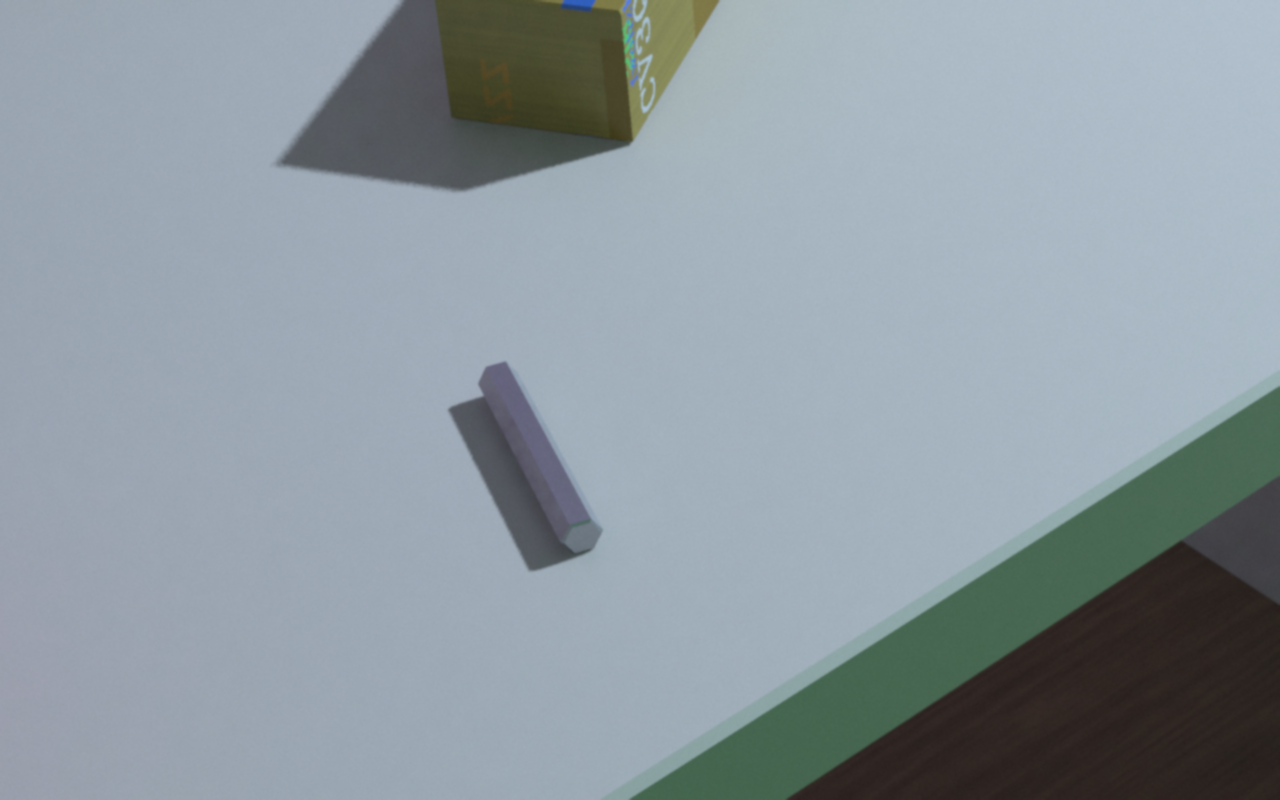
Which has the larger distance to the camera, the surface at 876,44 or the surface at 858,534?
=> surface at 876,44
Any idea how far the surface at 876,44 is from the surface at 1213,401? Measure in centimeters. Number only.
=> 15.9
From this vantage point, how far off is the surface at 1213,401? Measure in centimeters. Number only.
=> 59.8
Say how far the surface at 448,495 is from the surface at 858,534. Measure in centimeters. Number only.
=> 8.5
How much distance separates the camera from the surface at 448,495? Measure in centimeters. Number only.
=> 59.3
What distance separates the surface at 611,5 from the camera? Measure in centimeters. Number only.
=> 66.8
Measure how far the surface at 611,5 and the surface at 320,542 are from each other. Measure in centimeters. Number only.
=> 15.8
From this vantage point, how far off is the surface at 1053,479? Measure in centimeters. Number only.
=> 58.2
